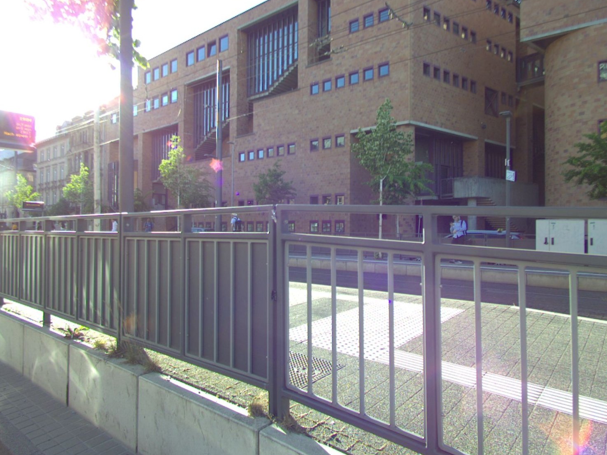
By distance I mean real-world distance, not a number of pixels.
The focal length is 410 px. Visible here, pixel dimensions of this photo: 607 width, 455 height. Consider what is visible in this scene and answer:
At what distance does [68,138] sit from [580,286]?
6950 centimetres

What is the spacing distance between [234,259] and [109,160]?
4538 cm

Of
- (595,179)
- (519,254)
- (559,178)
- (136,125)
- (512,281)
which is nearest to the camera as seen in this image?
(136,125)

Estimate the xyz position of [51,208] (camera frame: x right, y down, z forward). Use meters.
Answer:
(-34.91, -2.56, 54.74)

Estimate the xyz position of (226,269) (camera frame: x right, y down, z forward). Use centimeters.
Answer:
(-268, 140, 1405)

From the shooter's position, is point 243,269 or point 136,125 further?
point 243,269

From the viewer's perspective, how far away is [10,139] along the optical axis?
8500 mm

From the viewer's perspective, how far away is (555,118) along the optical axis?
87.0 ft

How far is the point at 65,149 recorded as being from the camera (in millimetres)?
62742

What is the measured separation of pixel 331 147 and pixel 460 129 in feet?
32.0

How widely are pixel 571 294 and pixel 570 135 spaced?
20.4 m

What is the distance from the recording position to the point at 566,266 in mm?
12024

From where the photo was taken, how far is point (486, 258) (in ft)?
44.5

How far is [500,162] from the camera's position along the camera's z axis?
38.1 m

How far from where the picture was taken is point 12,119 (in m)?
8.45

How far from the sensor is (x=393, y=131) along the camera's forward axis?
1443cm

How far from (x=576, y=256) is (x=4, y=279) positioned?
13209mm

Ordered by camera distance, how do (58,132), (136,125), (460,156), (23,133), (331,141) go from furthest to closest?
(58,132) > (460,156) > (331,141) > (23,133) > (136,125)

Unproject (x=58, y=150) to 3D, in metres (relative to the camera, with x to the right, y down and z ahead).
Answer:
(-39.97, -12.24, 64.35)

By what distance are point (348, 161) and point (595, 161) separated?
1477 centimetres

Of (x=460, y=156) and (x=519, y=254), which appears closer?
(x=519, y=254)

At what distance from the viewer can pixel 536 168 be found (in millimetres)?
45936

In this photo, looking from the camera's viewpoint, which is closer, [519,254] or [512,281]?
[512,281]
